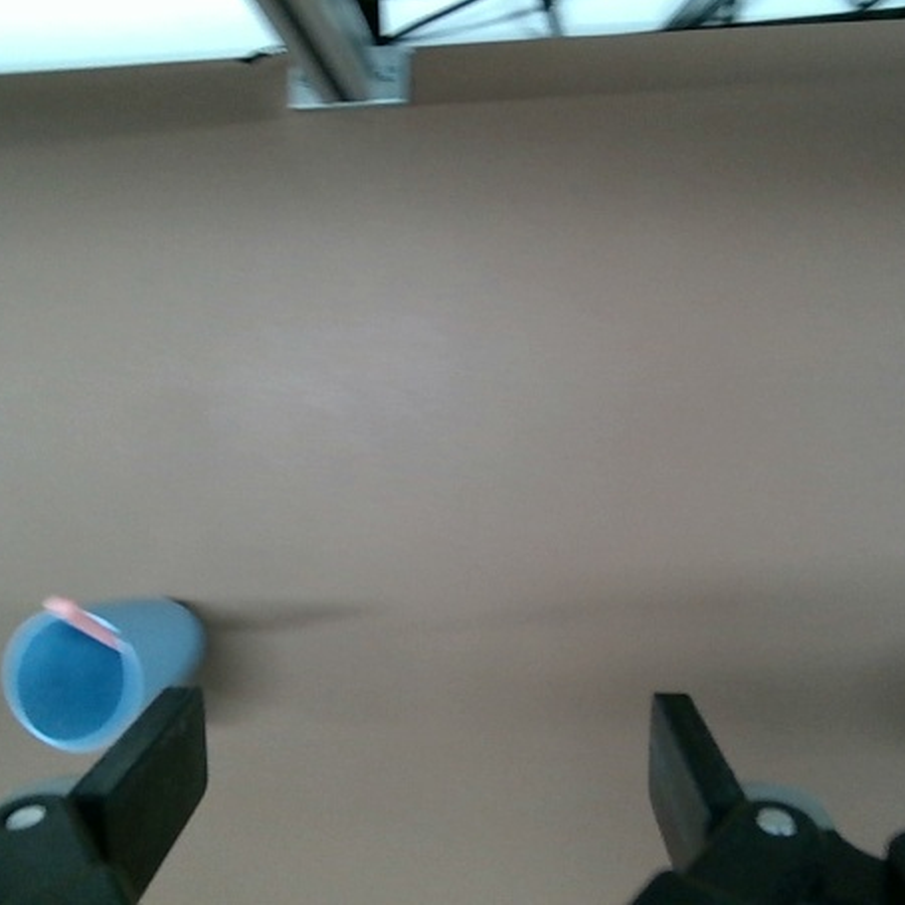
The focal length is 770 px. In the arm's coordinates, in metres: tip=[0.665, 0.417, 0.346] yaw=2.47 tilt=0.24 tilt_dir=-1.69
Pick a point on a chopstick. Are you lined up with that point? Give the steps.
Chopstick: pixel (80, 619)
Spot straight below the gripper: (532, 563)
Offset right in the image ~ -0.252 m
Offset up in the image ~ -0.022 m
Image right, in the arm's axes = (cos(yaw), sin(yaw)) = (cos(2.47), sin(2.47)) = (-0.783, 0.622)
Image up, in the arm's axes = (-sin(yaw), cos(yaw)) = (-0.622, -0.783)
Move = offset right * image right + offset up * image up = -0.252 * (-0.783, 0.622) + (-0.022) * (-0.622, -0.783) = (0.211, -0.140) m
Target = tip + move = (0.665, 0.417) + (0.211, -0.140) = (0.876, 0.277) m
Distance to move = sqrt(0.211**2 + (-0.140)**2) = 0.253 m
Lined up (within 0.02 m)? 0.253 >= 0.02, so no
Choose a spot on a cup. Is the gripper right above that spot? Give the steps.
Cup: pixel (94, 673)
Spot straight below the gripper: (532, 563)
Offset right in the image ~ -0.276 m
Offset up in the image ~ -0.065 m
Image right, in the arm's axes = (cos(yaw), sin(yaw)) = (cos(2.47), sin(2.47)) = (-0.783, 0.622)
Image up, in the arm's axes = (-sin(yaw), cos(yaw)) = (-0.622, -0.783)
Move = offset right * image right + offset up * image up = -0.276 * (-0.783, 0.622) + (-0.065) * (-0.622, -0.783) = (0.257, -0.121) m
Target = tip + move = (0.665, 0.417) + (0.257, -0.121) = (0.922, 0.296) m
Distance to move = sqrt(0.257**2 + (-0.121)**2) = 0.284 m
Lined up (within 0.02 m)? 0.284 >= 0.02, so no
